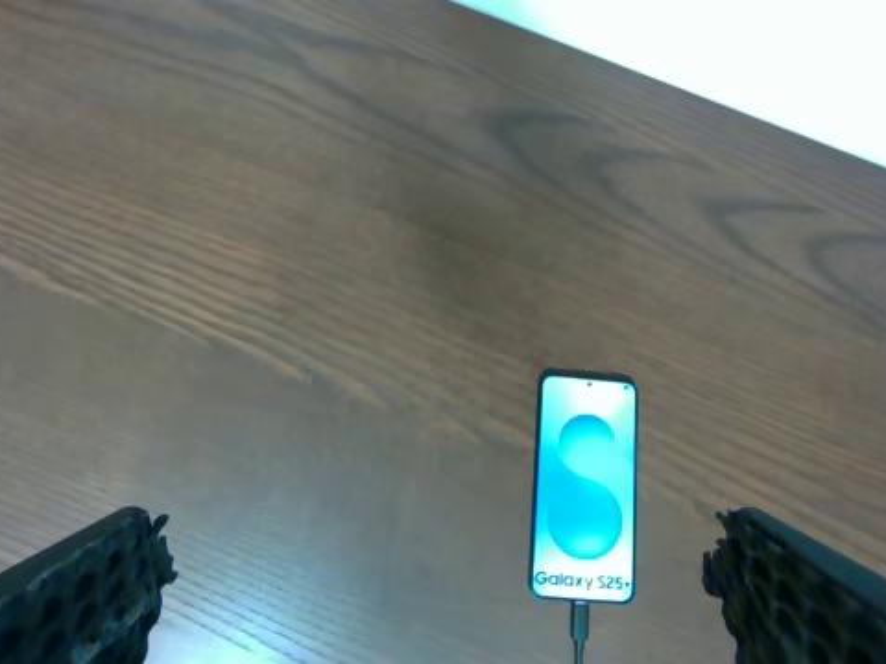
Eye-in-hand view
Need the phone's length. 16.1 cm
Give your best guess for how wide the phone is. 7.5 cm
How far away does the phone sit from the point where this was shot? 44.6 cm
